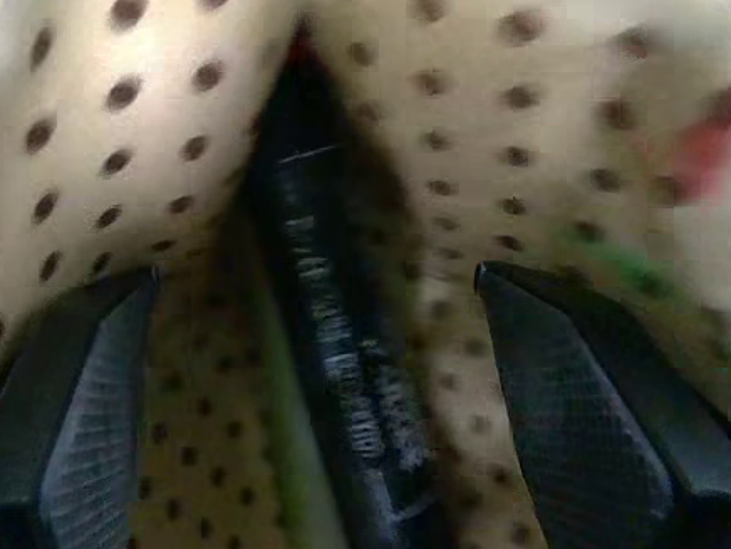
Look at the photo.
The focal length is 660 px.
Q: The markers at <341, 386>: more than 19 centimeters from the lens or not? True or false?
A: false
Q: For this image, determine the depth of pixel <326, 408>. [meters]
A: 0.114
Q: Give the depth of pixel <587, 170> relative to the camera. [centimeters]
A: 7.9
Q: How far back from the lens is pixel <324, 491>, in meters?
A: 0.118
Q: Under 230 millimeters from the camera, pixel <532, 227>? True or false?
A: true
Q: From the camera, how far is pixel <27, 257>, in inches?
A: 2.8
